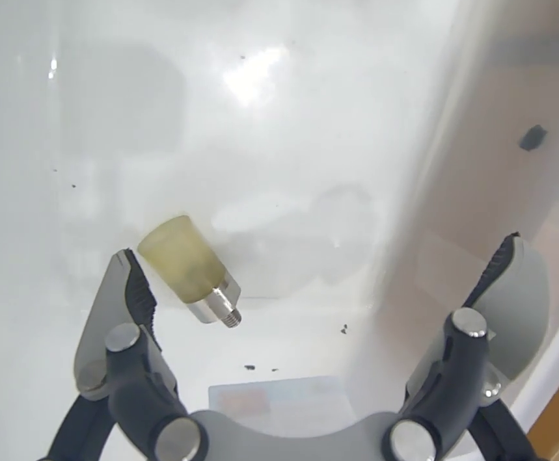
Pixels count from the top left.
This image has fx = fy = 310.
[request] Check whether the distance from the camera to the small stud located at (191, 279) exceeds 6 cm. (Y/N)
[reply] Y
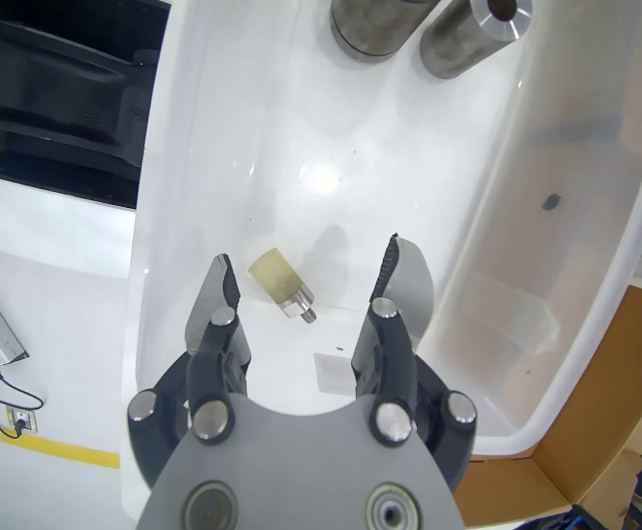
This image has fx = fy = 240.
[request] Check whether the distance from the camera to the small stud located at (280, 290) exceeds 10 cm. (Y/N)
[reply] Y
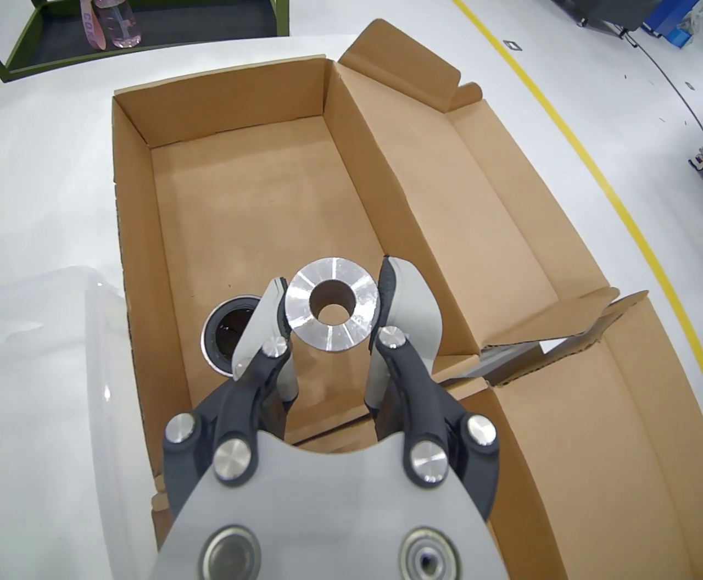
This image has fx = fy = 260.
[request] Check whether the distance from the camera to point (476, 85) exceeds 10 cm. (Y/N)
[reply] Y
